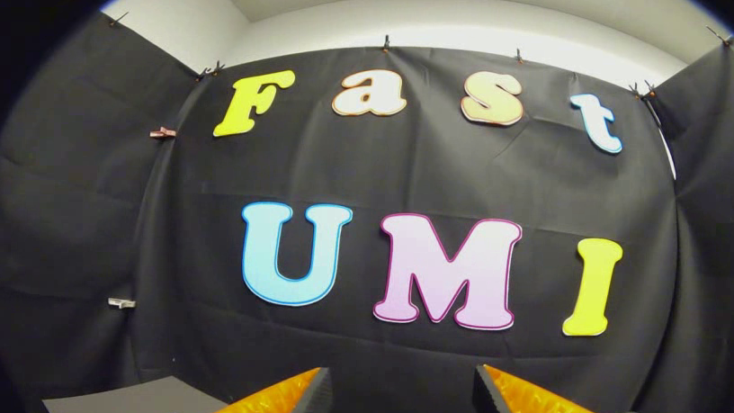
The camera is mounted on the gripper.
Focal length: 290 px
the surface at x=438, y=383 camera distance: 61.6 cm
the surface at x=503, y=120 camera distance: 81.0 cm
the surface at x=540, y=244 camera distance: 67.6 cm
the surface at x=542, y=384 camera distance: 54.9 cm
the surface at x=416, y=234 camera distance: 75.3 cm
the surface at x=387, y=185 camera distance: 81.3 cm
